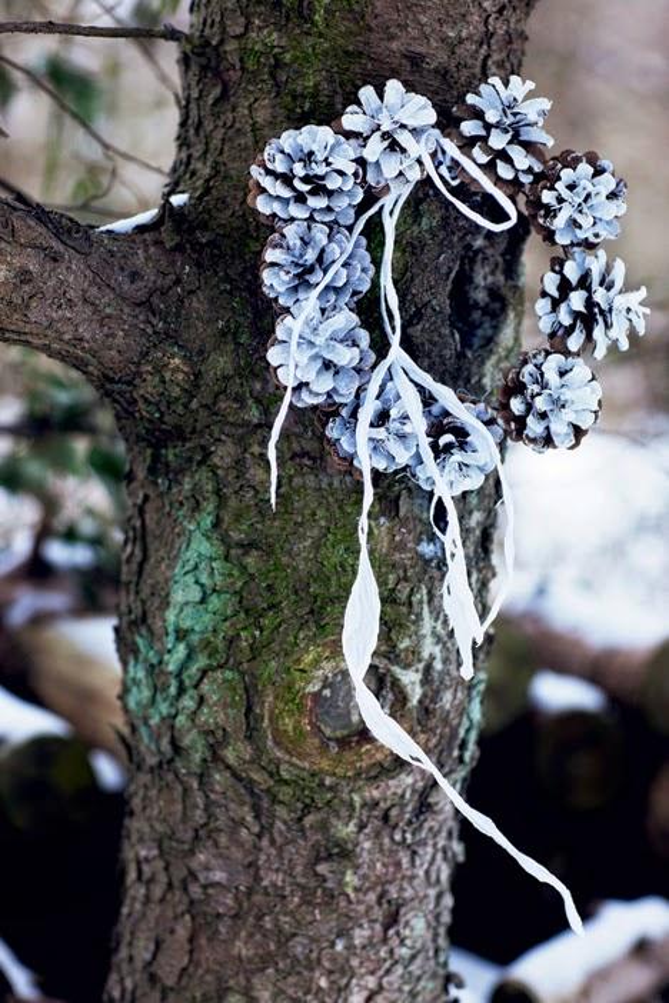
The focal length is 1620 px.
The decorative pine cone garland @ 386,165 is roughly 0.187 m across.
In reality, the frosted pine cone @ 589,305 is 0.050 m wide.
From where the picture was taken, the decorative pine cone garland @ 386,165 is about 0.754 m away.
